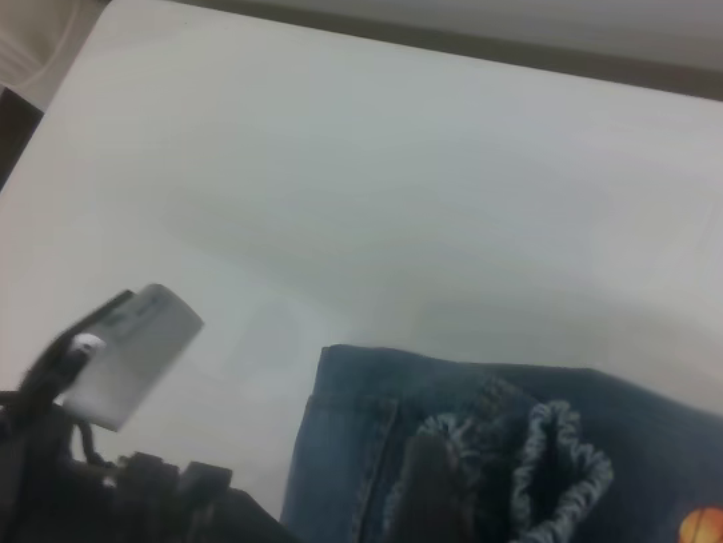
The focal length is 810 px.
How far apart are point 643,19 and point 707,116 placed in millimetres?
73

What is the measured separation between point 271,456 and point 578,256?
0.223 metres

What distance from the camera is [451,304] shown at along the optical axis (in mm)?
480

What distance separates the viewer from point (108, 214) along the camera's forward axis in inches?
27.75

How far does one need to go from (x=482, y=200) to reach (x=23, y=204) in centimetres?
49.7

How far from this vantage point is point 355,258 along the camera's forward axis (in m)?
0.533

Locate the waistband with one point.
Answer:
[554, 479]

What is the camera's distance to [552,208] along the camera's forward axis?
46.9cm

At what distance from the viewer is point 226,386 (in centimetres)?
55.2

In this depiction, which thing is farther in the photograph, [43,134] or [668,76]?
[43,134]

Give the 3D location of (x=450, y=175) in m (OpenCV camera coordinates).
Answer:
(0.056, -0.061, 0.518)

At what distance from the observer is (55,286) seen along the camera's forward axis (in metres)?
0.709

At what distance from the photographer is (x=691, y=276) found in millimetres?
411

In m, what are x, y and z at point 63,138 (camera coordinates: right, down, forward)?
(-0.291, -0.130, 0.791)

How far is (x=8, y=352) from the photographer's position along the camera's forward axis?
0.713 meters

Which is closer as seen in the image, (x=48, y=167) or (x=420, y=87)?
(x=420, y=87)

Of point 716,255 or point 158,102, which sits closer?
point 716,255

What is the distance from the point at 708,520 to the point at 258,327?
303 millimetres
